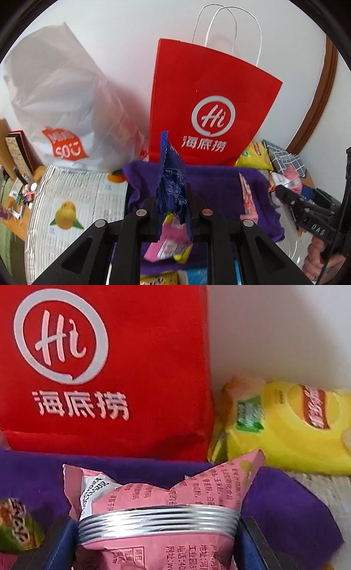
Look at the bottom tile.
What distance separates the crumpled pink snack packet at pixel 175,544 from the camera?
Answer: approx. 10 cm
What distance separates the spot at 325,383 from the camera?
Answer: approx. 37 cm
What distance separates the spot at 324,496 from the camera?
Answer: approx. 28 cm
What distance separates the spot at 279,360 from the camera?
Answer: approx. 36 cm
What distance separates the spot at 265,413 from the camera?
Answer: approx. 30 cm
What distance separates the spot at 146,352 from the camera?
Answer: approx. 22 cm
